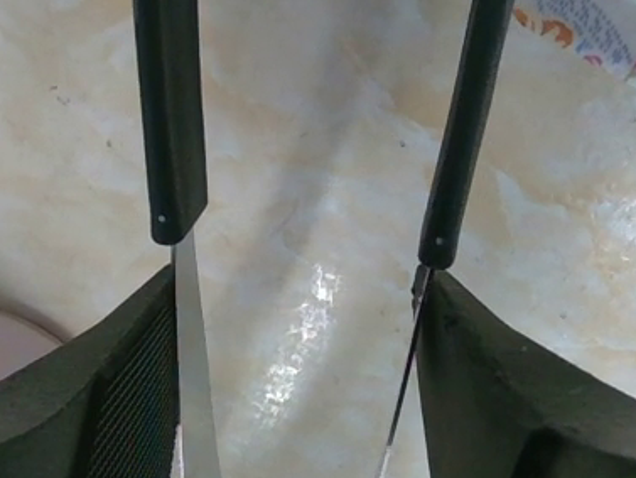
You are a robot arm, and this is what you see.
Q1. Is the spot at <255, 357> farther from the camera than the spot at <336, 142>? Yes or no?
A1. yes

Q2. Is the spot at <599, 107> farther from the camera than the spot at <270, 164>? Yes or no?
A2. no

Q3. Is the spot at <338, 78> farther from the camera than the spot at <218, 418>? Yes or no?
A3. no

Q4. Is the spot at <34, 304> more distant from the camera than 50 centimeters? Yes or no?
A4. no

